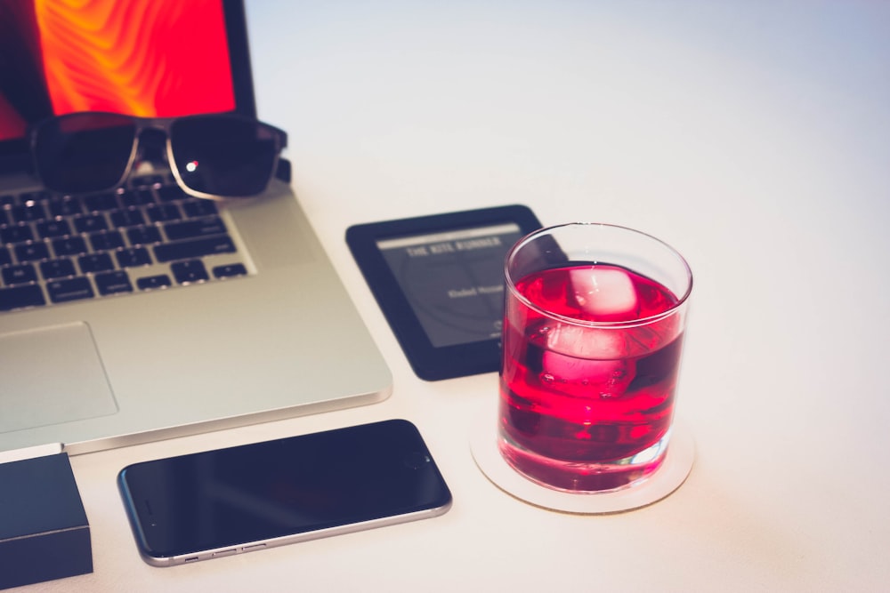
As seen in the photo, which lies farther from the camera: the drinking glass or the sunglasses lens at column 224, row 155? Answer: the sunglasses lens
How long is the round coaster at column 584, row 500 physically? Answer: 8.9 centimetres
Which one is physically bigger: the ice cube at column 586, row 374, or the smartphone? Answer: the smartphone
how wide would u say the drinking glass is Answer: 7.3 centimetres
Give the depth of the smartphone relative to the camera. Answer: 66.5 centimetres
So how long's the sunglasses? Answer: 13.4 centimetres
